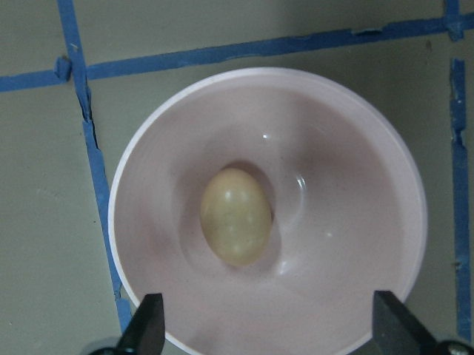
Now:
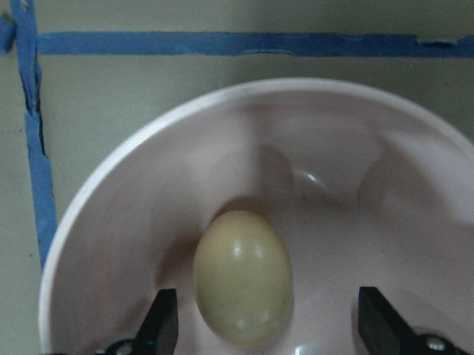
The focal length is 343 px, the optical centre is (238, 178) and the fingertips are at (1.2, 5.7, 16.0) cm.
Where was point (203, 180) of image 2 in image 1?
[205, 152]
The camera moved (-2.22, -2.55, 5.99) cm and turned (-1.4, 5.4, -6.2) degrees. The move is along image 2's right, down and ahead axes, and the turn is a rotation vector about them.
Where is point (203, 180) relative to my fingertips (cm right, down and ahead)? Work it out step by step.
Match in image 1: (205, 152)
Lens distortion: small
Corrected for the turn = (205, 152) rotated by (1.4, -5.4, 6.2) degrees = (175, 138)
Parallax in y = 138 - 180 = -42 px
Pixels from centre = 138 - 178 = -40 px
Depth = (focal length * move down - pixels from centre * move ahead) / parallax = (343 * (-2.55) - (-40) * 5.99) / (-42) = (-874.65 - (-239.6)) / (-42) = -635.05 / (-42) = 15.1 cm
Right of the camera = (x - centre x) * depth / focal length = (203 - 238) * 15.1 / 343 = -1.5 cm
Down from the camera = (y - centre y) * depth / focal length = (180 - 178) * 15.1 / 343 = 0.1 cm
Offset = (right, down, depth) - fingertips = (-1.5, 0.1, 15.1) - (1.2, 5.7, 16.0) = (-2.7, -5.6, -0.9) cm
If I closed now, would that point be between the fingertips? no
